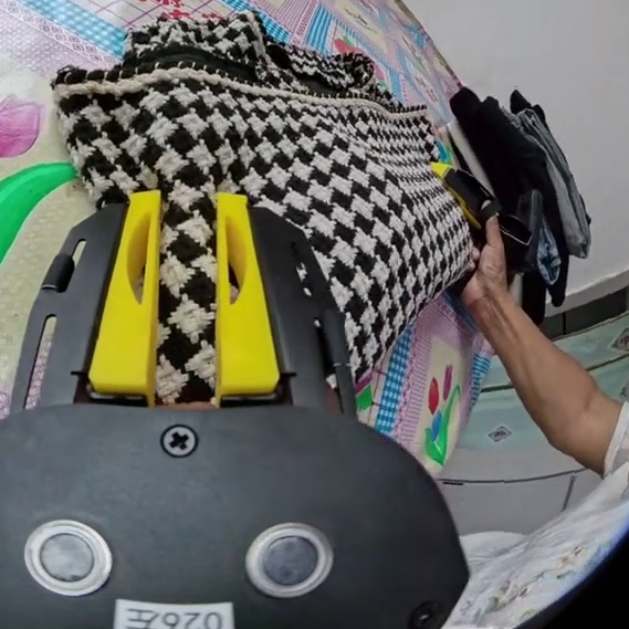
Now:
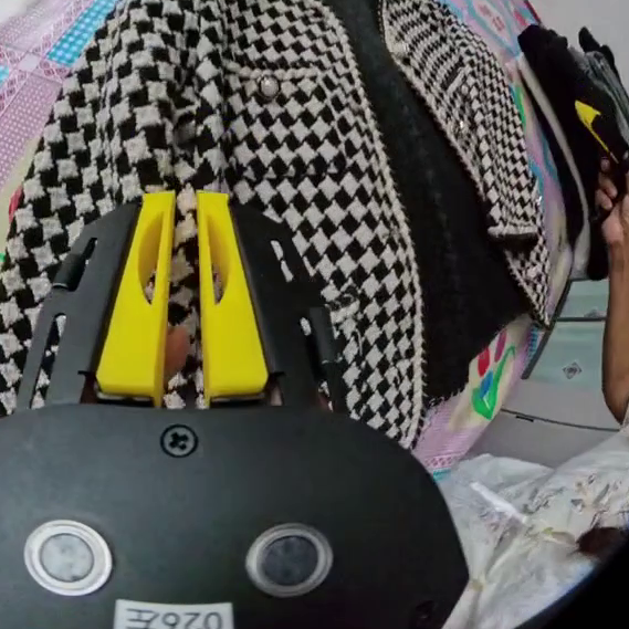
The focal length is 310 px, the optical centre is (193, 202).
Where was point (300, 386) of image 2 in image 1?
on the gripper
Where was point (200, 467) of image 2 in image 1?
on the gripper
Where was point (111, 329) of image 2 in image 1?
moved
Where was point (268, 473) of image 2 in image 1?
on the gripper
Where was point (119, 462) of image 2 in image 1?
on the gripper
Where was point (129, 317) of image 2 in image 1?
moved
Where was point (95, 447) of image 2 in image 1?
on the gripper
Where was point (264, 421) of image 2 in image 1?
on the gripper
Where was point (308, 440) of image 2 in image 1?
on the gripper
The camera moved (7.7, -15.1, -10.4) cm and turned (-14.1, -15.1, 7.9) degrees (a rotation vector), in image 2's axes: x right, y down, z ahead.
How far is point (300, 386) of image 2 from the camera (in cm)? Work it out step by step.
Match in image 1: it moves with the camera, so can't triangulate
Estimated depth ~ 6.1 cm
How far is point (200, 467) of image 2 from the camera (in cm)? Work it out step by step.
Match in image 1: it moves with the camera, so can't triangulate
Estimated depth ~ 4.1 cm
